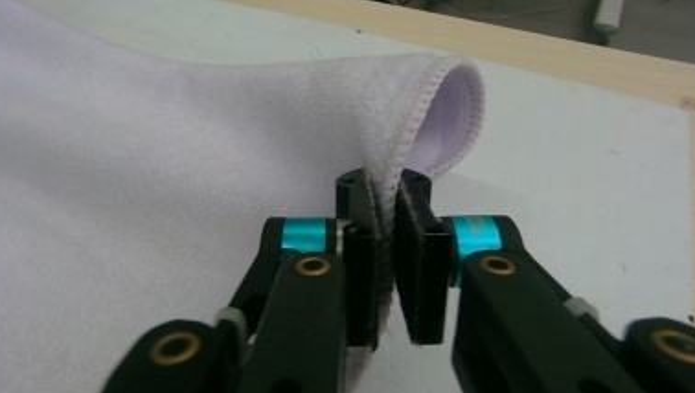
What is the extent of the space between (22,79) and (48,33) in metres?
0.03

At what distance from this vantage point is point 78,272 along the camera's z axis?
167 mm

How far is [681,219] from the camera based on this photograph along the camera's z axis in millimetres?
175

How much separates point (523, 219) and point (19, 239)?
22.7 cm

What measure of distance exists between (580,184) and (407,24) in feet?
0.56

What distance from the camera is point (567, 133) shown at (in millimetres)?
207

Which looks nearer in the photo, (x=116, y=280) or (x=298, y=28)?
(x=116, y=280)

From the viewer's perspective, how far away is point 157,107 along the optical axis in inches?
7.37

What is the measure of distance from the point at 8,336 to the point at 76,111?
10.7 centimetres

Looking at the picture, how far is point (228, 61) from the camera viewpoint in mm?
251

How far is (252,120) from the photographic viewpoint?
0.17 meters

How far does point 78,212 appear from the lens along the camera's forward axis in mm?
172

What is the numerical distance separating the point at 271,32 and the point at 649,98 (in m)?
0.24

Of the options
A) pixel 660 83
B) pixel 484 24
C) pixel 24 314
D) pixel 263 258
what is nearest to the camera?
pixel 263 258

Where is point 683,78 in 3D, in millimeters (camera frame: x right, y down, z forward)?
(215, -76, 259)

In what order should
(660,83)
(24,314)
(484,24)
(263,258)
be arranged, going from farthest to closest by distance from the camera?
(484,24), (660,83), (24,314), (263,258)

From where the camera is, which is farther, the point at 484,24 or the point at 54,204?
the point at 484,24

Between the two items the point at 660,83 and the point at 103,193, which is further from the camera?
the point at 660,83

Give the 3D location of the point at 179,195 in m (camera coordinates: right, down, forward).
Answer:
(-0.070, 0.000, 0.164)

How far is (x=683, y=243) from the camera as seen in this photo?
6.65 inches

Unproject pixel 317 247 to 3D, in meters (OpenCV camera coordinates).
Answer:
(-0.006, 0.010, 0.081)

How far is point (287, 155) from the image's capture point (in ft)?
0.51

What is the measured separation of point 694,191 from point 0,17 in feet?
1.21
